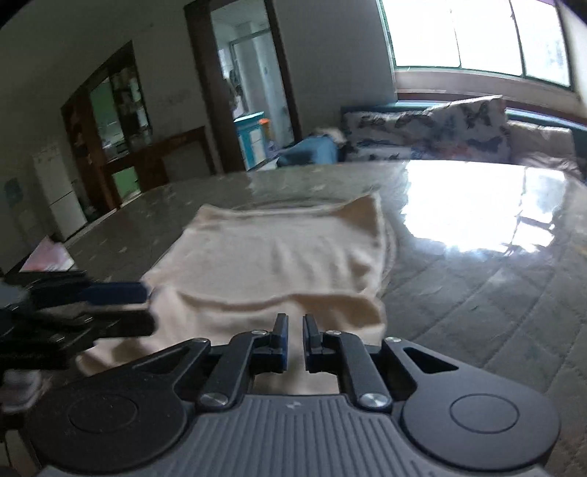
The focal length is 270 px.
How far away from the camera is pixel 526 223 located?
0.26 m

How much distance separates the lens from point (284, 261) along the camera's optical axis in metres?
0.30

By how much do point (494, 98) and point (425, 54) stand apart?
1095mm

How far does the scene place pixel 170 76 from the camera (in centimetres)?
208.0

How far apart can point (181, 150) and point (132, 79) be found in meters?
1.29

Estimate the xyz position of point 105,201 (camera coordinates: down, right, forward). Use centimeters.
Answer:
(-84.4, -295.2, 352.1)

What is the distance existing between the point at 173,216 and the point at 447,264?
0.48 m

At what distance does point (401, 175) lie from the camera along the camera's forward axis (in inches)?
18.02

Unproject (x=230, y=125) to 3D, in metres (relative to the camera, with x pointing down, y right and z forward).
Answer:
(-1.264, -0.609, 2.400)

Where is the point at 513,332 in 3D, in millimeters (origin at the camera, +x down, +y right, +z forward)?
(59, 169, 151)

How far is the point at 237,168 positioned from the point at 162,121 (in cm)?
100.5

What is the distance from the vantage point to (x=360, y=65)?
1.59 metres

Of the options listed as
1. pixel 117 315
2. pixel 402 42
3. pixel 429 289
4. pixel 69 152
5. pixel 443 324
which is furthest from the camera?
pixel 69 152

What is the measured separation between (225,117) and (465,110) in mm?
2056

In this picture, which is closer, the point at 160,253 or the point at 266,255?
the point at 266,255

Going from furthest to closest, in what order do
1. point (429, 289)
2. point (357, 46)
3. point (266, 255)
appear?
1. point (357, 46)
2. point (266, 255)
3. point (429, 289)

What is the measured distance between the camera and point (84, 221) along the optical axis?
329.7 centimetres

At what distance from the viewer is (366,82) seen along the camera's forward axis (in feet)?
5.43

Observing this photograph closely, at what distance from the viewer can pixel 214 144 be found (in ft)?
7.80

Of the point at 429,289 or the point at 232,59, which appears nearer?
the point at 429,289

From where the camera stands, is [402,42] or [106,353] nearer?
[106,353]

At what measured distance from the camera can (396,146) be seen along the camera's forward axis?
153.8 centimetres

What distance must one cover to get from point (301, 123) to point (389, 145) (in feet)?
2.55
